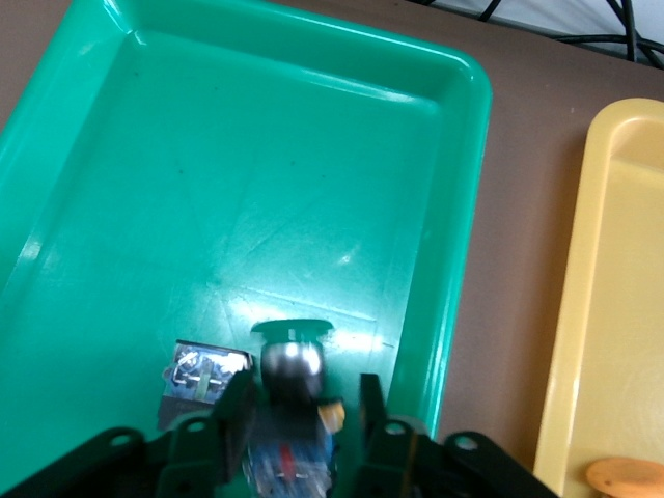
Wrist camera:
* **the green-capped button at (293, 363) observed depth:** 166 millimeters.
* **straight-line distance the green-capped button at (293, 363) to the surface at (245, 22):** 206 millimeters.
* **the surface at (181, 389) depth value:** 179 millimeters.
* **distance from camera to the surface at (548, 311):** 227 millimeters.
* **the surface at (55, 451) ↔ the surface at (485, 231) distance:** 255 millimeters.
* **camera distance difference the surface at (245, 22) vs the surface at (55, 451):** 49 millimeters.
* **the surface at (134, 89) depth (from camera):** 249 millimeters.
